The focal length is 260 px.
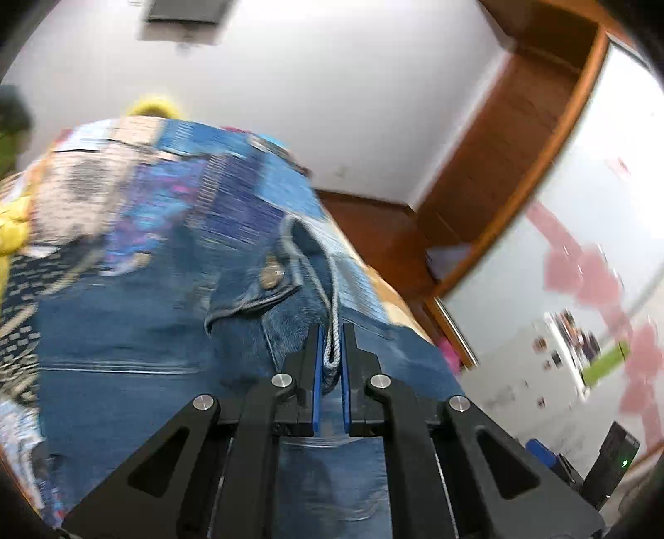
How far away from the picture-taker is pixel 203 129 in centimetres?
52.0

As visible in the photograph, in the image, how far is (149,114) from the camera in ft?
2.720

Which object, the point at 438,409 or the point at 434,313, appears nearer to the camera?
the point at 438,409

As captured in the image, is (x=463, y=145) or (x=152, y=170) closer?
(x=152, y=170)

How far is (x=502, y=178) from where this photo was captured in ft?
4.705

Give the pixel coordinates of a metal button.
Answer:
(270, 278)

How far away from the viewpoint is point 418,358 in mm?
361

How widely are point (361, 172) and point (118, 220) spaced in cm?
166.0

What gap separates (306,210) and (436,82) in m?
1.537

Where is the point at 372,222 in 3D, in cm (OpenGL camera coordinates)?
(29.3, 33.6, -186.2)

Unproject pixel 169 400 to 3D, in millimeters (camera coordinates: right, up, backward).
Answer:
(-160, -130, -185)

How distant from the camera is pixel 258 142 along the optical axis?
621 millimetres

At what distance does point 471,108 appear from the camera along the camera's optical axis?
1.540 meters

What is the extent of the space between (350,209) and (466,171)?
3.201 ft

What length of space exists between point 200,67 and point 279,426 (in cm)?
138.2

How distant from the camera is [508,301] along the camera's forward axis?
973 millimetres

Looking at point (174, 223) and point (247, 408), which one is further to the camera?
point (174, 223)

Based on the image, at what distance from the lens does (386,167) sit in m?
1.809
